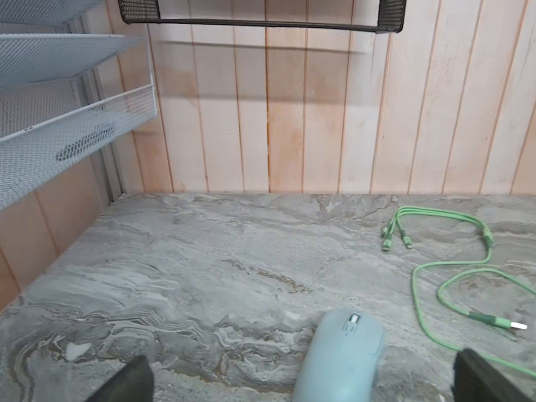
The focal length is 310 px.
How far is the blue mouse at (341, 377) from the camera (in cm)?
22.5
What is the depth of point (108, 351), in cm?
27.4
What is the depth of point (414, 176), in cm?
59.3
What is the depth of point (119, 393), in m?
0.08
